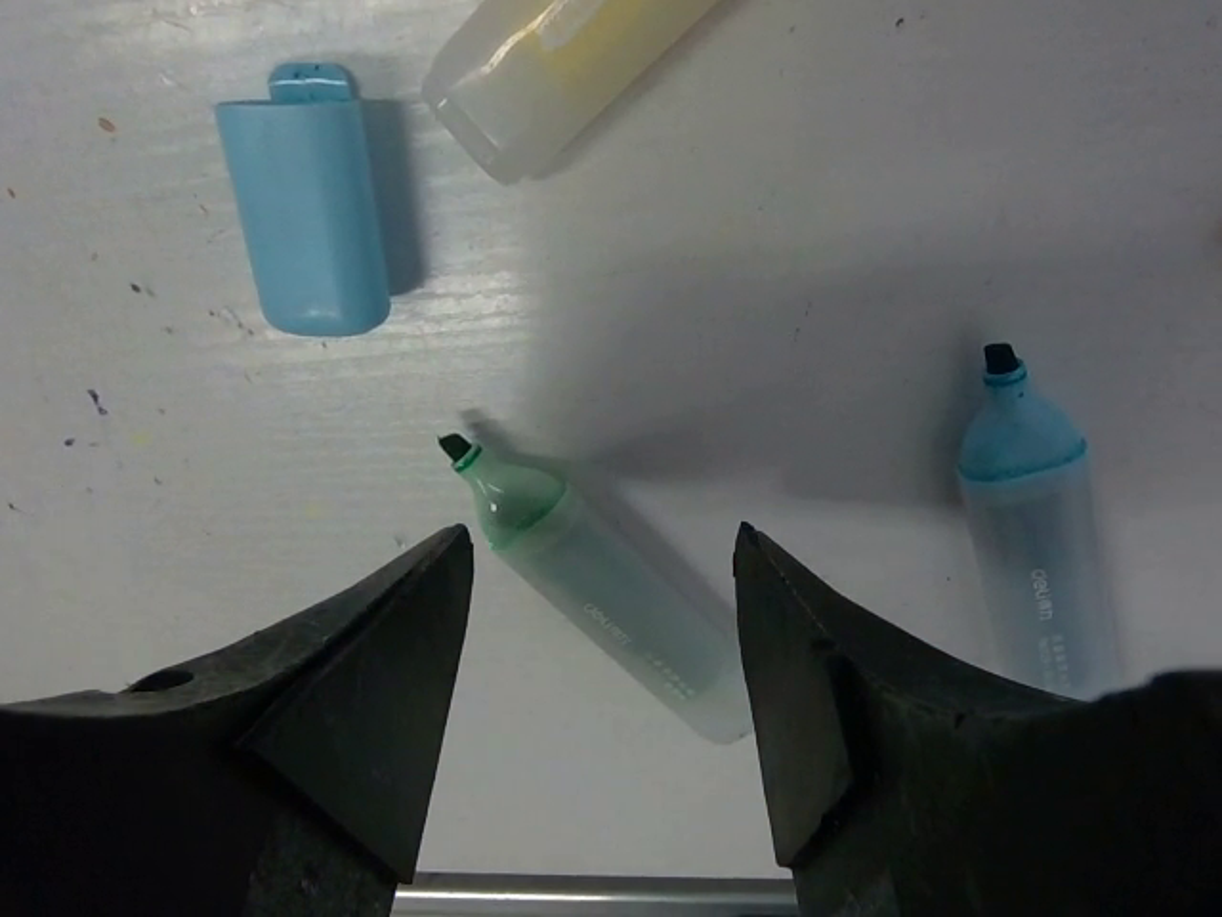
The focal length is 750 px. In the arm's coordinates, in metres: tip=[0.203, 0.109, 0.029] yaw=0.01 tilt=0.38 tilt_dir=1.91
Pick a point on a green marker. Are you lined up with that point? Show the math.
Green marker: pixel (541, 526)
Spot straight below the gripper: (615, 492)
Offset right in the picture ~ -0.014 m
Offset up in the picture ~ -0.003 m
Picture right, in the arm's axes = (cos(yaw), sin(yaw)) = (cos(0.01), sin(0.01)) = (1.000, 0.010)
Picture up, in the arm's axes = (-sin(yaw), cos(yaw)) = (-0.010, 1.000)
Move = offset right * picture right + offset up * picture up = -0.014 * (1.000, 0.010) + (-0.003) * (-0.010, 1.000) = (-0.014, -0.003) m
Goal = tip + move = (0.203, 0.109) + (-0.014, -0.003) = (0.189, 0.106) m
Length of the move = sqrt((-0.014)**2 + (-0.003)**2) = 0.014 m
Lined up (within 0.02 m)? 0.014 < 0.02, so yes
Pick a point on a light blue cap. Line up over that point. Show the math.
Light blue cap: pixel (294, 144)
Spot straight below the gripper: (615, 492)
Offset right in the picture ~ -0.050 m
Offset up in the picture ~ 0.074 m
Picture right, in the arm's axes = (cos(yaw), sin(yaw)) = (cos(0.01), sin(0.01)) = (1.000, 0.010)
Picture up, in the arm's axes = (-sin(yaw), cos(yaw)) = (-0.010, 1.000)
Move = offset right * picture right + offset up * picture up = -0.050 * (1.000, 0.010) + 0.074 * (-0.010, 1.000) = (-0.051, 0.073) m
Goal = tip + move = (0.203, 0.109) + (-0.051, 0.073) = (0.152, 0.182) m
Length of the move = sqrt((-0.051)**2 + 0.073**2) = 0.089 m
Lined up to begin with (within 0.02 m)? 0.089 >= 0.02, so no
